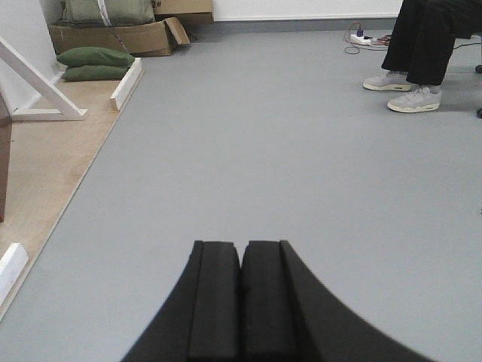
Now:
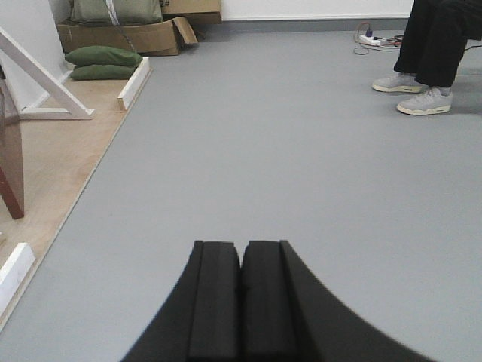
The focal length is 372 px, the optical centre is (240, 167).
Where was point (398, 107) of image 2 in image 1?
[388, 105]
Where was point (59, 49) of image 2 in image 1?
[51, 50]
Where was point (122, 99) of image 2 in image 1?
[114, 100]
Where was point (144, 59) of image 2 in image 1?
[136, 59]
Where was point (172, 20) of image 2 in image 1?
[164, 21]
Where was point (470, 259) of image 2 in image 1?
[459, 252]
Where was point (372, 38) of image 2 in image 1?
[363, 37]
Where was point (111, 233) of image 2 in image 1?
[104, 232]
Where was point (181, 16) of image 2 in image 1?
[173, 17]
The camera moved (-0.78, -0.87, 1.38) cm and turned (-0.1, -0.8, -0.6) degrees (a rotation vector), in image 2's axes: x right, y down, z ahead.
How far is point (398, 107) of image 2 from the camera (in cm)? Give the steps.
Same point in image 1: (388, 105)
Lens distortion: small
Corrected for the turn = (388, 105) rotated by (0.1, 0.8, 0.6) degrees = (395, 106)
Disparity in x = 395 − 398 = -3 px, too small to triangulate
Depth by eye ≈ 209.1 cm
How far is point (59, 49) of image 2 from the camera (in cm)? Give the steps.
Same point in image 1: (51, 50)
Lens distortion: small
Corrected for the turn = (51, 50) rotated by (0.1, 0.8, 0.6) degrees = (59, 48)
Disparity in y = 48 − 49 = -1 px, too small to triangulate
Depth by eye ≈ 250.5 cm
